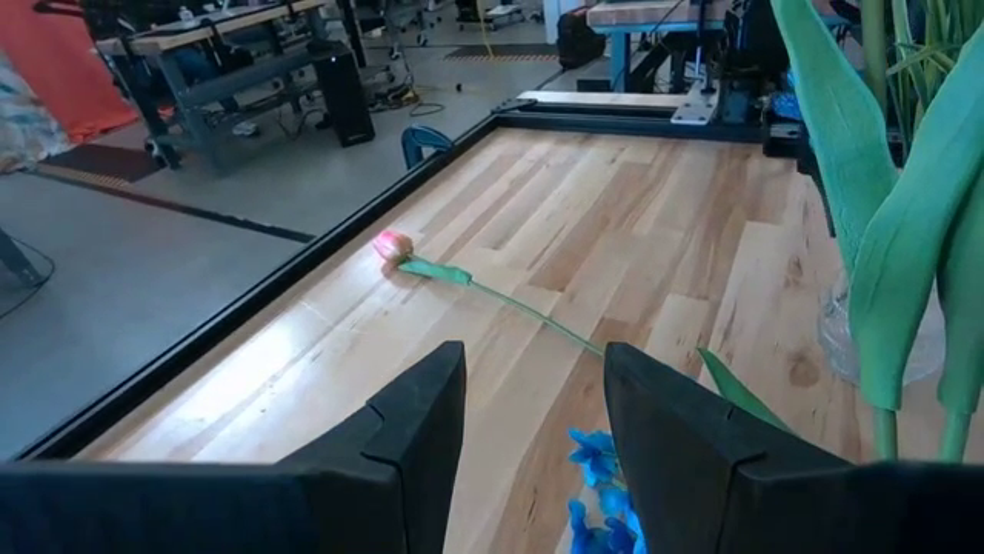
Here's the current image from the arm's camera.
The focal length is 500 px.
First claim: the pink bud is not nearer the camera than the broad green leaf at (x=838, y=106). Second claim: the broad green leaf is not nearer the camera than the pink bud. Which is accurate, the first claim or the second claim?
The first claim.
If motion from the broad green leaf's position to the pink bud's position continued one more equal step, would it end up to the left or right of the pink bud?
Left.
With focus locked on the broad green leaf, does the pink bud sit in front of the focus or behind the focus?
Behind the focus.
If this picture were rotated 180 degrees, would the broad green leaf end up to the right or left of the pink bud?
Left.
